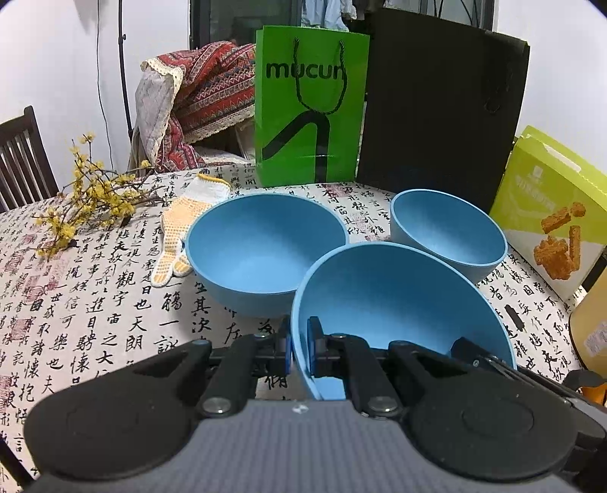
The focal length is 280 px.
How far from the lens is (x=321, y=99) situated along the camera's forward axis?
0.40 m

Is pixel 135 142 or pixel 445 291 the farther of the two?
pixel 135 142

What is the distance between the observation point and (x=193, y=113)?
837 mm

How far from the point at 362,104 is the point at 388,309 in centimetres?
35.9

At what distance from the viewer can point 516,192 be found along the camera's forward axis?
356 millimetres

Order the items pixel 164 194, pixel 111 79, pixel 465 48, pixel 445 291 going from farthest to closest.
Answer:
1. pixel 111 79
2. pixel 164 194
3. pixel 465 48
4. pixel 445 291

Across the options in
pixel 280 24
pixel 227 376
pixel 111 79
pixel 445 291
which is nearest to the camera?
pixel 227 376

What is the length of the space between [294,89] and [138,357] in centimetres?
40.7

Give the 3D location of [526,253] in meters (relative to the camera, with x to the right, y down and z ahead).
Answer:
(0.367, 0.001, 0.354)

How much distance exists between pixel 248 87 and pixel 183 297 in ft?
2.68

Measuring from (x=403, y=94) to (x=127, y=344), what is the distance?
50.0 cm

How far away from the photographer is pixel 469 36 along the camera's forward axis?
27.5 cm

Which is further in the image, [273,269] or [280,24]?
[280,24]

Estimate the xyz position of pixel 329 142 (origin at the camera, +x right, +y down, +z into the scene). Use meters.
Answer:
(0.049, -0.188, 0.456)

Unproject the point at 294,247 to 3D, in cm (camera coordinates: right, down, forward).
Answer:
(-0.8, -0.6, 32.4)

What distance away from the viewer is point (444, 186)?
43.7 centimetres

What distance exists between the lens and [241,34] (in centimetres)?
139.4

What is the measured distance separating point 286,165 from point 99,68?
1501 millimetres

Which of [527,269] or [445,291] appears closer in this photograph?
[445,291]

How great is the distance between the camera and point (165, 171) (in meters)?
0.73

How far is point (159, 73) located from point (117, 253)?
744 mm

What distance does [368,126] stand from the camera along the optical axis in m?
0.44

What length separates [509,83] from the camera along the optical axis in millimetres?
280
